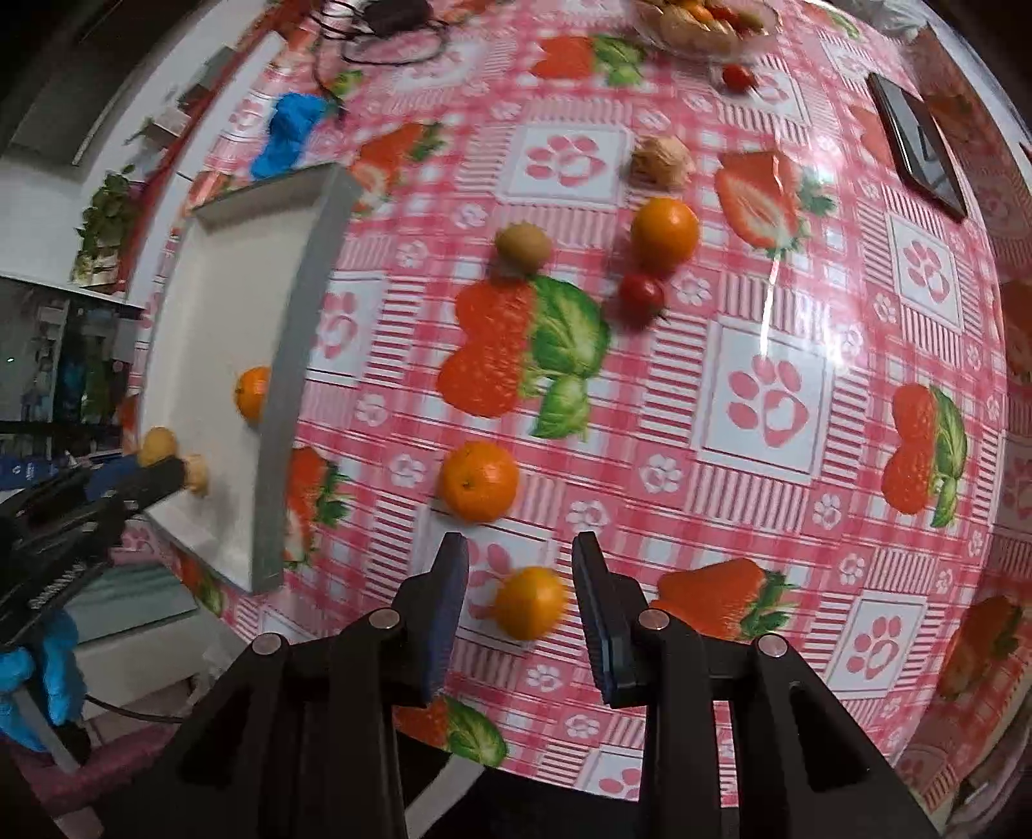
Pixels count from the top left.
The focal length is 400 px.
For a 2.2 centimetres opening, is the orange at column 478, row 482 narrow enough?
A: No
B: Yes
A
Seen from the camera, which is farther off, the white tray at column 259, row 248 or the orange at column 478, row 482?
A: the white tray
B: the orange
A
